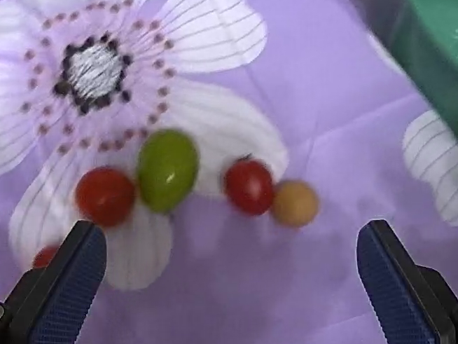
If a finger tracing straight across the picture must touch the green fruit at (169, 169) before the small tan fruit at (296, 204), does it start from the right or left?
left
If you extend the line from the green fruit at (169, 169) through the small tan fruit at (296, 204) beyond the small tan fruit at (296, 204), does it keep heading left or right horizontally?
right
